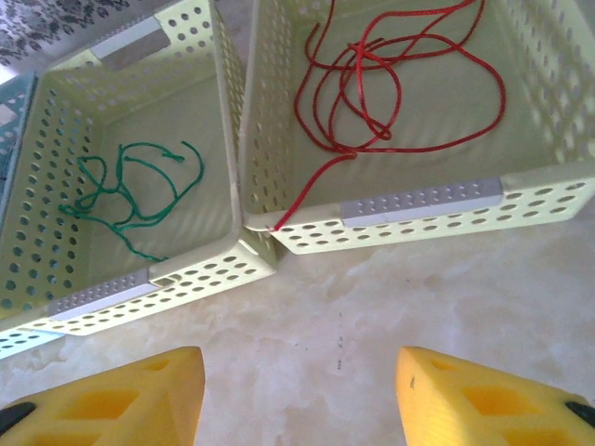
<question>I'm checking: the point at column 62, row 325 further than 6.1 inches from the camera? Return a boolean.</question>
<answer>true</answer>
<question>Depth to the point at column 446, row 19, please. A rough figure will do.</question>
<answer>13 inches</answer>
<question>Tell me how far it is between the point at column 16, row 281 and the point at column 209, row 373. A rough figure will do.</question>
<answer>7 inches</answer>
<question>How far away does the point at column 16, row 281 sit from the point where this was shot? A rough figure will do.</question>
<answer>11 inches</answer>
